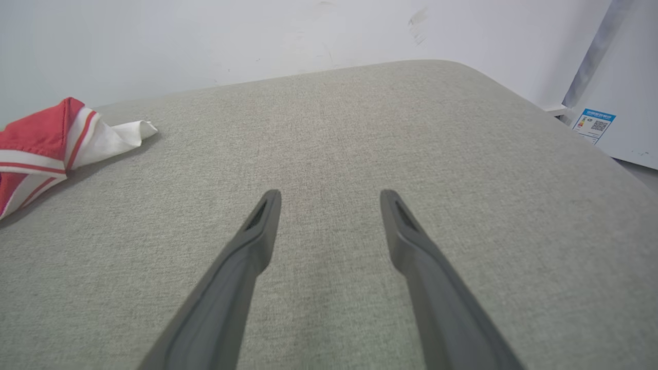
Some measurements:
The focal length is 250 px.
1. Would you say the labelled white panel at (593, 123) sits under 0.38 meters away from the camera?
No.
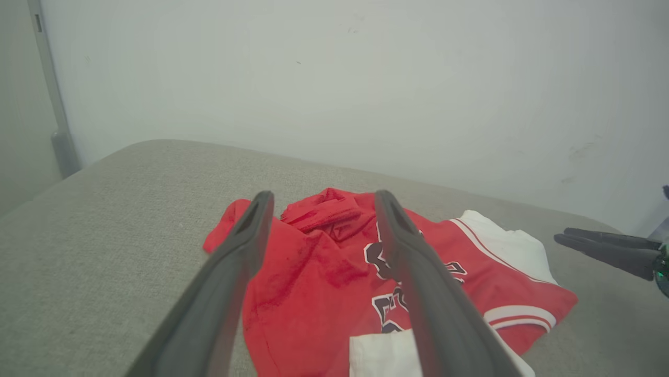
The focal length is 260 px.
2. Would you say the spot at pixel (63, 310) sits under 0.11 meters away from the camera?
No.
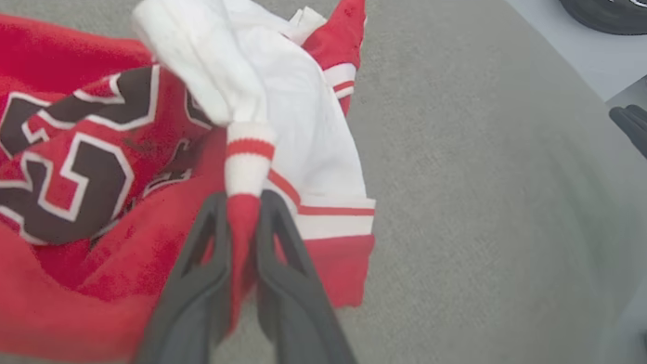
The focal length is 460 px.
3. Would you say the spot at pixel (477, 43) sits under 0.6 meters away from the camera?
Yes.
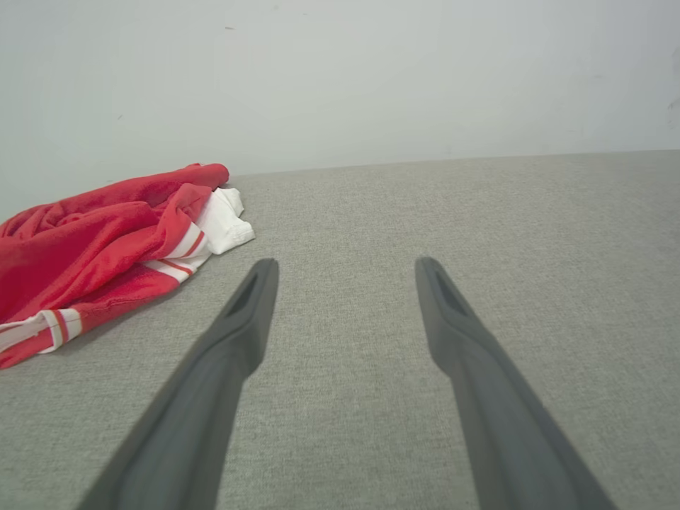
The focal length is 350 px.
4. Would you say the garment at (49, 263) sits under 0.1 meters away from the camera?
No.
